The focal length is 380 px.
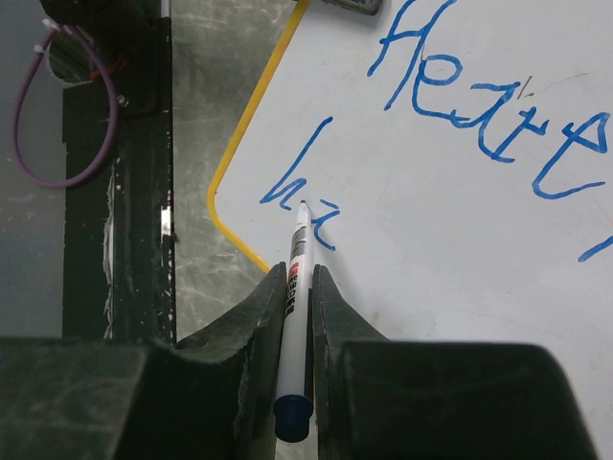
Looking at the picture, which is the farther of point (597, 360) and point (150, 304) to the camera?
point (150, 304)

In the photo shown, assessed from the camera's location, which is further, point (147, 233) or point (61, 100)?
point (61, 100)

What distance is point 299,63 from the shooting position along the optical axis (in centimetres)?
18.9

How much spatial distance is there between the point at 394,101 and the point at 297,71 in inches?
2.08

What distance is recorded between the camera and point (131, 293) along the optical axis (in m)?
0.370

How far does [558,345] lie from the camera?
161 mm

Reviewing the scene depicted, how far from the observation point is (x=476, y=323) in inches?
6.84

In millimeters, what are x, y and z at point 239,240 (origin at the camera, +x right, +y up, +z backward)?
(-44, -7, -224)

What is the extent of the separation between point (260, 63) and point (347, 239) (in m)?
0.279

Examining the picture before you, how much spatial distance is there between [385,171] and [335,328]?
109 millimetres

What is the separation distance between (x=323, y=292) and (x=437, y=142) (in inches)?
3.71

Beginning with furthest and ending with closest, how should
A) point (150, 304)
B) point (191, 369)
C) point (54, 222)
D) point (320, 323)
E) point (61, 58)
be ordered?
1. point (61, 58)
2. point (54, 222)
3. point (150, 304)
4. point (320, 323)
5. point (191, 369)

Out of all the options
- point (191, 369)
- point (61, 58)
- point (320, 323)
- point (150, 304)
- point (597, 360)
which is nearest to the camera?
point (191, 369)

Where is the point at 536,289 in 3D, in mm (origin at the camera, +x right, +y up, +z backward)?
(96, -26, -160)

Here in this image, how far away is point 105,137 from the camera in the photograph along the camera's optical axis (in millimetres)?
390

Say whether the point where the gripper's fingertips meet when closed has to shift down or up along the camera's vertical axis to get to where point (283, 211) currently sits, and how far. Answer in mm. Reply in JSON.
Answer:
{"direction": "up", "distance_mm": 28}

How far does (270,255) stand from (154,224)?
0.214m

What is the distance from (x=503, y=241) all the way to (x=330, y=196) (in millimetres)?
83

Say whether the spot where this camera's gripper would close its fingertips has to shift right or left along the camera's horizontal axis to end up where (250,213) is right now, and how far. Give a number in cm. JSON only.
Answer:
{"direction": "left", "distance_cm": 3.2}

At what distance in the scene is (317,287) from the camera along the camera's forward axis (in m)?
0.120

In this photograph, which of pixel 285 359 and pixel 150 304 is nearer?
pixel 285 359

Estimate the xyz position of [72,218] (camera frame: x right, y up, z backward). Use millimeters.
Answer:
(-254, 10, -391)

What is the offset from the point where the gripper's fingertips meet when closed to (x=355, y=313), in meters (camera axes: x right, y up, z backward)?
(0.016, -0.004, 0.052)

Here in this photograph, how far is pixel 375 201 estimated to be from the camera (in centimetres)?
18.4

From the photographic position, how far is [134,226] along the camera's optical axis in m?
0.382

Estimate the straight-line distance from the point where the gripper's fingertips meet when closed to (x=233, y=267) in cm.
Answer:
22.5

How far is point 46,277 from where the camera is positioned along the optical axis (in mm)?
385
